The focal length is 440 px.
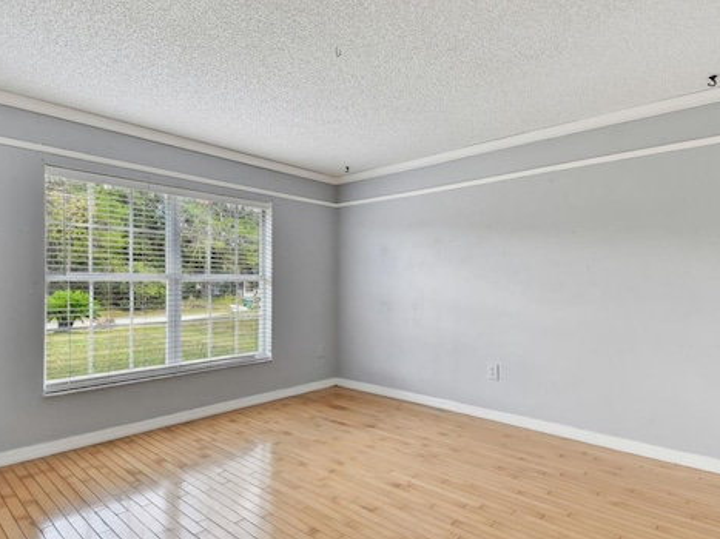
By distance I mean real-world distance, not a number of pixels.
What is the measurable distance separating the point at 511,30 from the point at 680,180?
1791 mm

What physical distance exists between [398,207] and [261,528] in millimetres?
3433

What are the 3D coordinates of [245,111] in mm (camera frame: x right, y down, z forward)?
(-865, -1194, 3366)

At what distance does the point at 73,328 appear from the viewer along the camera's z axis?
332 centimetres

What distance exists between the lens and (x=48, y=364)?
323 cm

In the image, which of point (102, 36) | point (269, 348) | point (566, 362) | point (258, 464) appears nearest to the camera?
point (102, 36)

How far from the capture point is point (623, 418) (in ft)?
10.7

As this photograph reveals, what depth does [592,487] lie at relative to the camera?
2669 mm

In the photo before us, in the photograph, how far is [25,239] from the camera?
3.13 meters

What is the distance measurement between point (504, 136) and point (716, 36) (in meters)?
1.70

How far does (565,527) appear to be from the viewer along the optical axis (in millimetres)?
2226

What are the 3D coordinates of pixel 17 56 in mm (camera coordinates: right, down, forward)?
(-1977, -1231, 2579)

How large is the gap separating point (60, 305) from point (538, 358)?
3797 millimetres

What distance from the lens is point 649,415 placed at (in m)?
3.15

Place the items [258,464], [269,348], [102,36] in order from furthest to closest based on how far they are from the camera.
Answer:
[269,348] > [258,464] > [102,36]

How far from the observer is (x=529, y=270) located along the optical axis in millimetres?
3813

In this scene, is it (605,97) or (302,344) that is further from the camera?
(302,344)

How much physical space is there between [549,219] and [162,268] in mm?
3350

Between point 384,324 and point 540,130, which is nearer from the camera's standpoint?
point 540,130

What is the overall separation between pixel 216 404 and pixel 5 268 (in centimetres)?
203

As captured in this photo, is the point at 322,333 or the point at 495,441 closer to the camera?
the point at 495,441

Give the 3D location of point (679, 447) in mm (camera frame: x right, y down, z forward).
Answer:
(2219, 1241, 3020)

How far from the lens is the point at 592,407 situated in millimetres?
3411
